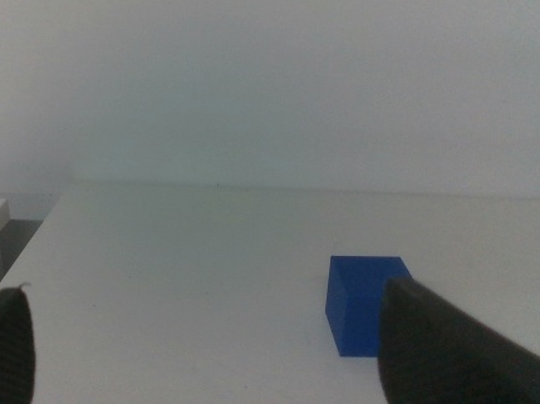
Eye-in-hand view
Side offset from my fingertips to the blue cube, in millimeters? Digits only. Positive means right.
+119
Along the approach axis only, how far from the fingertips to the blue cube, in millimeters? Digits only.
251
